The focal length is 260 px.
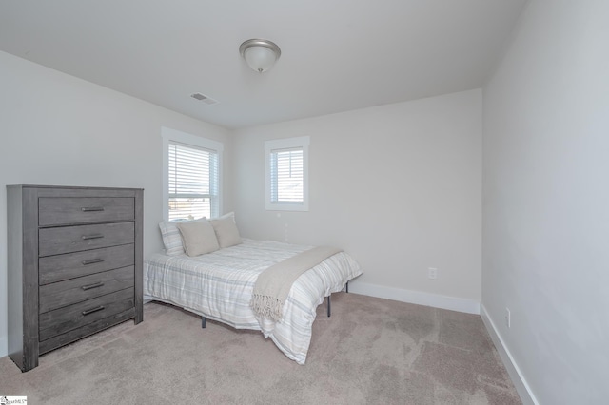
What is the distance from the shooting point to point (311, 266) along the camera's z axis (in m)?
2.55

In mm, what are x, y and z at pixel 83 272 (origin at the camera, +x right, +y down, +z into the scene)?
(-1883, 595, 2227)

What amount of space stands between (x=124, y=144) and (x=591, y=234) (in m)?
3.78

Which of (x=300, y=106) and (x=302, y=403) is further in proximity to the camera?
(x=300, y=106)

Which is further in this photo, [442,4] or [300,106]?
[300,106]

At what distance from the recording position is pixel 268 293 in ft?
7.04

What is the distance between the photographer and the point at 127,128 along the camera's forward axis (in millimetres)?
2982

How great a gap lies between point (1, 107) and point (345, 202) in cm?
341

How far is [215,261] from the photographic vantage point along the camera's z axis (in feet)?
9.06

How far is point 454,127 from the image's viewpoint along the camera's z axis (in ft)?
9.68

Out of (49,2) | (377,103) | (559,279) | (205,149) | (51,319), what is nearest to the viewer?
(559,279)

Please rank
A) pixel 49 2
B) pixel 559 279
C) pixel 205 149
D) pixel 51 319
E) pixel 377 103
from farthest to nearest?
pixel 205 149, pixel 377 103, pixel 51 319, pixel 49 2, pixel 559 279

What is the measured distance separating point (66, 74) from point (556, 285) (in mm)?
4005

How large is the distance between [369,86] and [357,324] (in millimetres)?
2449

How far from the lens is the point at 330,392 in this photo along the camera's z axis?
5.58 ft

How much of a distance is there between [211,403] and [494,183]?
9.05 feet

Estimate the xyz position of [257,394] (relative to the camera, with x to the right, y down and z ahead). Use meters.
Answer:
(-0.30, 1.24, 1.69)

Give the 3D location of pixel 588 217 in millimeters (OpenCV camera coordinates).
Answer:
(1126, 58, 1037)

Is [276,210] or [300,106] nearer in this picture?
[300,106]

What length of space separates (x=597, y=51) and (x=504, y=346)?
197cm

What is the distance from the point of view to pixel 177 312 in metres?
2.92

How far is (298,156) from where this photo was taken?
3.91m

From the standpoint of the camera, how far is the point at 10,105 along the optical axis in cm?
214
